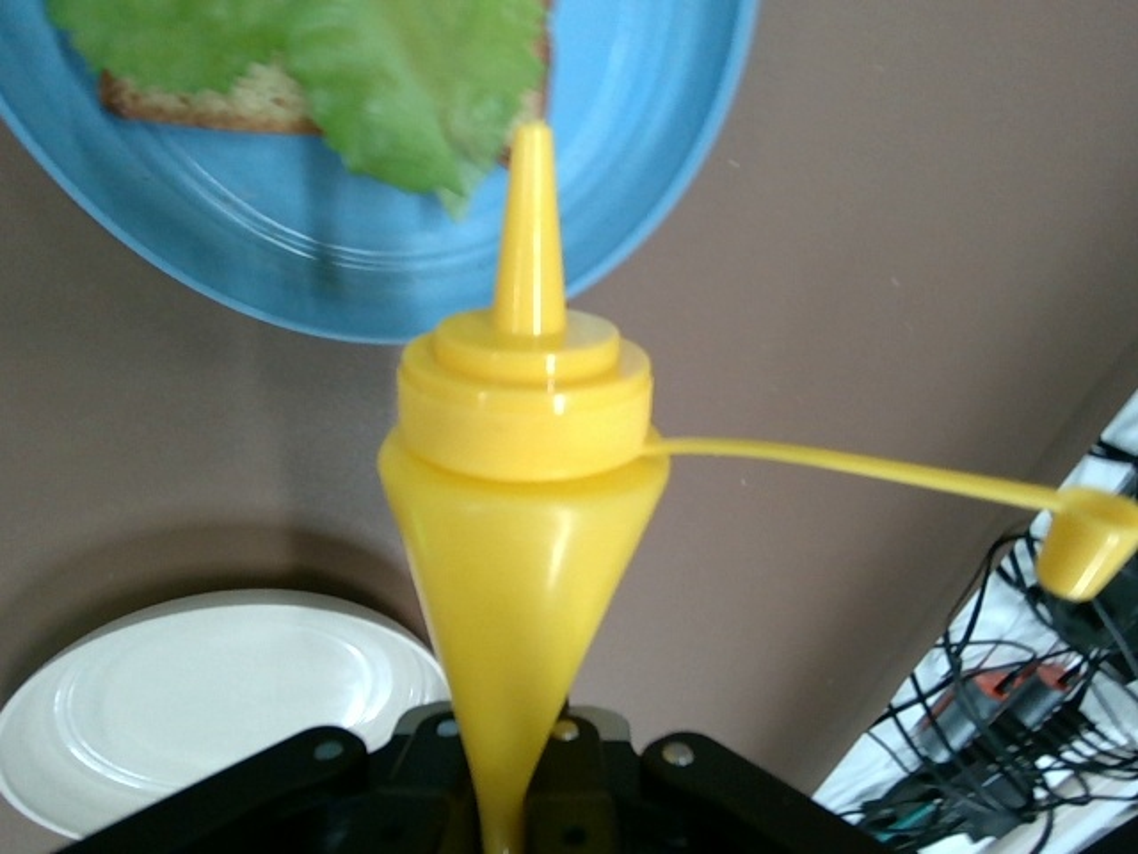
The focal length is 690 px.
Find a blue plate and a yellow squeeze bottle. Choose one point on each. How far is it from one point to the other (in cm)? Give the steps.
Blue plate: pixel (310, 248), depth ≈ 21.2 cm
Yellow squeeze bottle: pixel (523, 484), depth ≈ 9.2 cm
Offset across the image ≈ 9.8 cm
Depth offset = 21.2 - 9.2 = 12.0 cm
Distance = √(offset across the image² + depth offset²) = √(9.8² + 12.0²) = 15.5 cm
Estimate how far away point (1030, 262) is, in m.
0.317
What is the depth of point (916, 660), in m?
0.492
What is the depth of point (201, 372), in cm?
23.8
